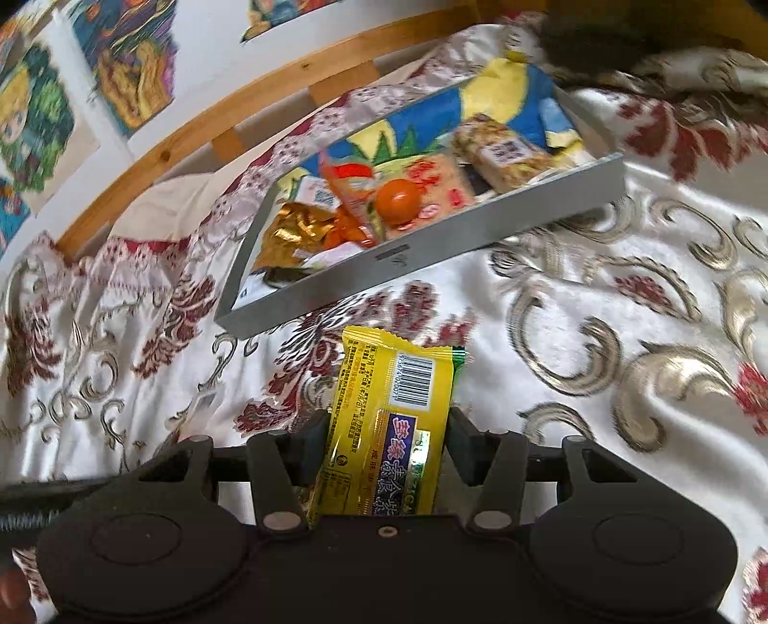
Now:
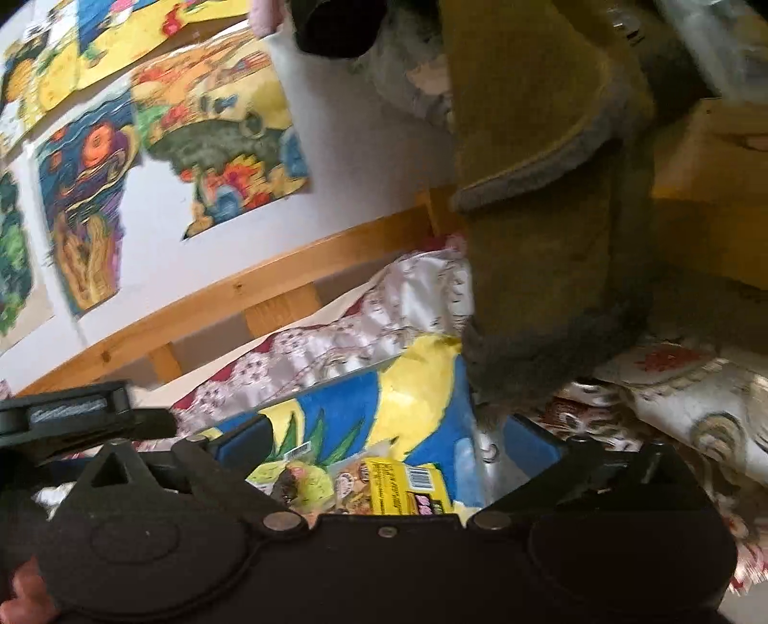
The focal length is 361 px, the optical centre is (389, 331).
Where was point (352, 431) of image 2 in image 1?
[442, 132]
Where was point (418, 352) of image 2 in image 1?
[491, 70]
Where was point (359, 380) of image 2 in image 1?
[445, 95]
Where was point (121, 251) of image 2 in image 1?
[174, 65]
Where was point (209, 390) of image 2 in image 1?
[288, 143]
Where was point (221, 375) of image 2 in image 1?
[298, 130]
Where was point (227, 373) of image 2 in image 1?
[305, 127]
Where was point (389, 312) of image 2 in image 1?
[452, 68]
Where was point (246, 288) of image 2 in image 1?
[313, 67]
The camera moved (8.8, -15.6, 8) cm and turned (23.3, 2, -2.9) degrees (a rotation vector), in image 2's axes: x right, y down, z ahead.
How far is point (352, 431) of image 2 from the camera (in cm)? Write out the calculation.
Match in image 1: (442, 132)
Lens distortion: too large to triangulate
Depth ≈ 32.9 cm
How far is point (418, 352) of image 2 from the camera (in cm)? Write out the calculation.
Match in image 1: (491, 70)
Lens distortion: too large to triangulate
Depth ≈ 32.7 cm
